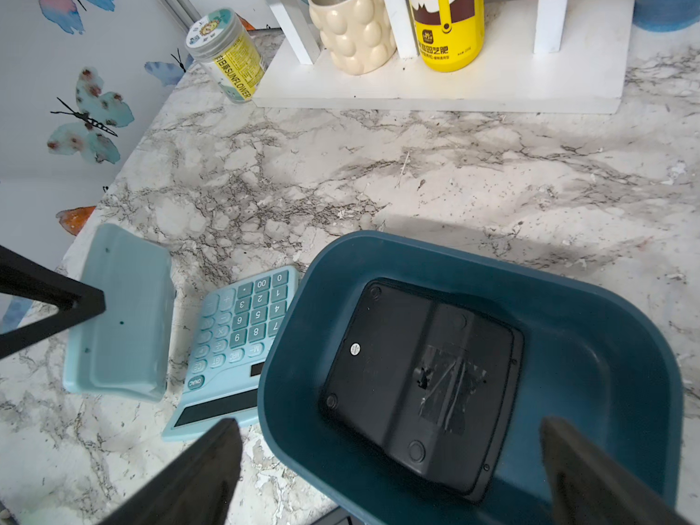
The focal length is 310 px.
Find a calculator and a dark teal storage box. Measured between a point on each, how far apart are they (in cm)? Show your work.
Calculator: at (245, 310), depth ≈ 32.2 cm
Dark teal storage box: at (600, 374), depth ≈ 22.4 cm
Gap across the image ≈ 29.8 cm
Depth gap = 32.2 - 22.4 = 9.8 cm
Total distance = √(gap across the image² + depth gap²) = √(29.8² + 9.8²) = 31.4 cm
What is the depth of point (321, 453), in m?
0.23
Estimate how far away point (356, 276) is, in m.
0.29
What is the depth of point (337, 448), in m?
0.24
